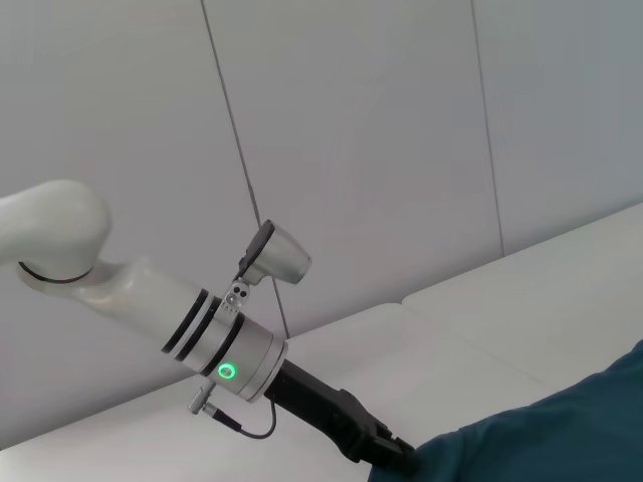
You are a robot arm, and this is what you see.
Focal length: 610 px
What's the camera's distance to point (242,251)? (Unit: millimeters) No need to be exact.
=> It's about 837 mm away.
What depth would a depth sensor at the camera report for point (563,39)? (Unit: millimeters) No need to be exact.
=> Estimated at 963 mm.
Please tell me the depth of point (619,249) as seen from the camera. (Unit: millimeters) No need to be exact.
=> Roughly 948 mm.
Which sits further from the lens, point (432,322) or point (615,236)?
=> That would be point (615,236).
